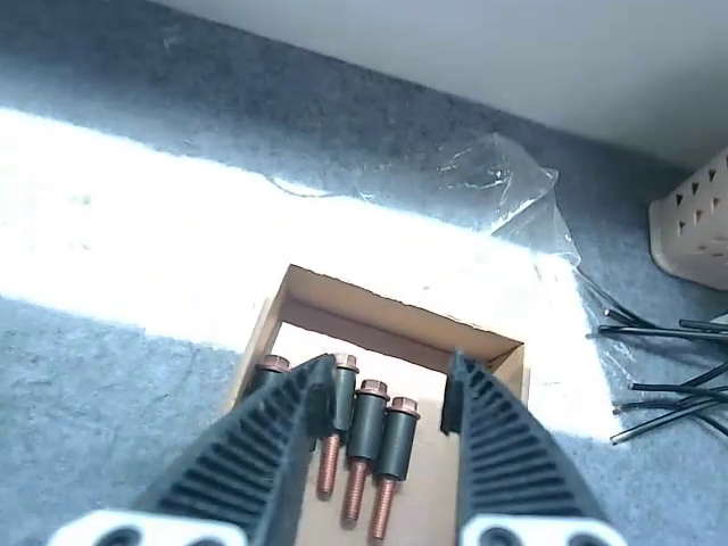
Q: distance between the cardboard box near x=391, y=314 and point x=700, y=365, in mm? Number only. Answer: 252
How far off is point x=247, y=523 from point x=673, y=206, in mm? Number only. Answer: 433
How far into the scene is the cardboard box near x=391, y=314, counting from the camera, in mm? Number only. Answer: 307
